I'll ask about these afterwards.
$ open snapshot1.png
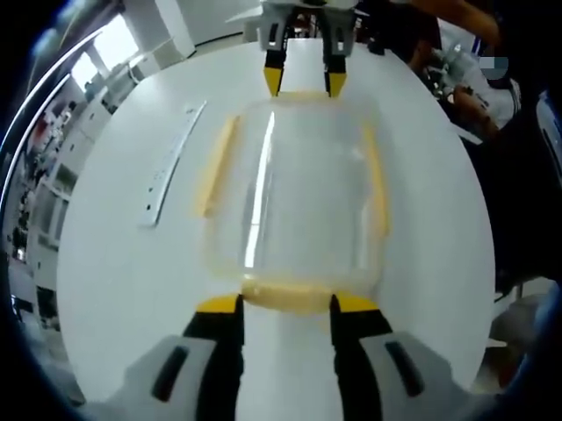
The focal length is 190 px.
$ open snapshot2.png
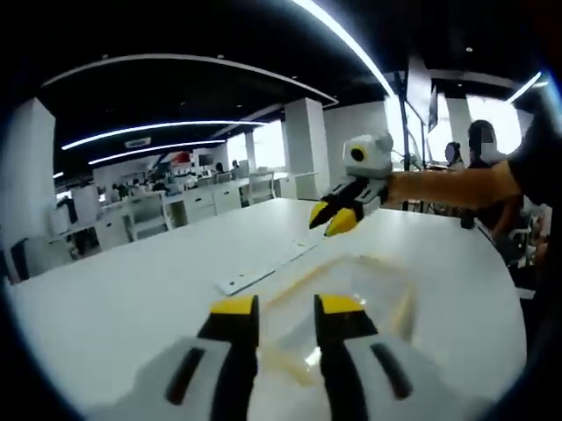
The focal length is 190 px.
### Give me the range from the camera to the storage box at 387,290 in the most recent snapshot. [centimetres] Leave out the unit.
28.2

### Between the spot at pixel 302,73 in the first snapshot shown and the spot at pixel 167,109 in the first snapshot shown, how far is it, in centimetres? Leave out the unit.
35.0

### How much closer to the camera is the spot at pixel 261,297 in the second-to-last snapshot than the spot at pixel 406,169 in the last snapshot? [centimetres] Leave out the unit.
71.1

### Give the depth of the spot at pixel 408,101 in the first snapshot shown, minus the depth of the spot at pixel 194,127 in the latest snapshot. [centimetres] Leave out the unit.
-444.5

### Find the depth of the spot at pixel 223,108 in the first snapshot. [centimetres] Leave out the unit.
31.8

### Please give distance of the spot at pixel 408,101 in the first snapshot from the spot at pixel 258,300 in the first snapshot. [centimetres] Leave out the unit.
46.3

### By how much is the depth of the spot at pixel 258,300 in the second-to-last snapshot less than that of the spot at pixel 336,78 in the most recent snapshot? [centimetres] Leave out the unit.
310.7

